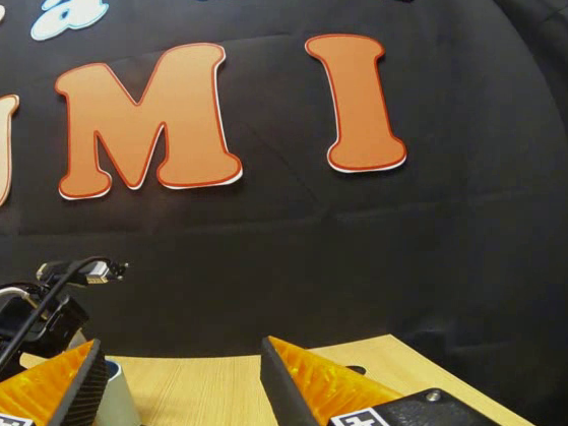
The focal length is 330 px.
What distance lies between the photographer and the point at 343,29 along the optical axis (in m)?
0.546

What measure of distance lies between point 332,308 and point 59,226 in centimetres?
56.1

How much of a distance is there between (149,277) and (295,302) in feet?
0.886

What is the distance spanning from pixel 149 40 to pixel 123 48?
60mm

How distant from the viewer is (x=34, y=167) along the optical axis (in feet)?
1.704

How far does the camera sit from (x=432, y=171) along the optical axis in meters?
0.562

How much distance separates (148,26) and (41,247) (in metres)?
0.587

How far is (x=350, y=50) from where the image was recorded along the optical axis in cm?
54.5

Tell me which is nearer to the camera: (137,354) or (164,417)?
(164,417)

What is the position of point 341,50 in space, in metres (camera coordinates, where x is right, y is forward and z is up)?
(0.135, 0.544, 0.339)

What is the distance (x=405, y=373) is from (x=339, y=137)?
1.479ft

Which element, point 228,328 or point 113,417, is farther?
point 228,328

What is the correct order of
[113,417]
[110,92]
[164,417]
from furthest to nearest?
[110,92] > [164,417] > [113,417]

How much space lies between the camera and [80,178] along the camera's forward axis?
524 mm

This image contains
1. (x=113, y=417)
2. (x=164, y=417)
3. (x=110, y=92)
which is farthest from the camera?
(x=110, y=92)

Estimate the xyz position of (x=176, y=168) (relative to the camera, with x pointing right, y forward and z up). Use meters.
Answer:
(-0.183, 0.533, 0.088)

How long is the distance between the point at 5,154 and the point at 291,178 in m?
0.625

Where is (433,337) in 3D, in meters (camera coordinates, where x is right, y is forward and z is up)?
(0.340, 0.591, -0.285)

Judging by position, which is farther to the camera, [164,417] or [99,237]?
[99,237]

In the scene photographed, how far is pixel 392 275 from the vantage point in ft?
1.882

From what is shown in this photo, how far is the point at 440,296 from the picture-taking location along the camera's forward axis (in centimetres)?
58.3

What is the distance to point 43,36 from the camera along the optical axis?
1.712 ft

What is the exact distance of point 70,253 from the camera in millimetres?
532
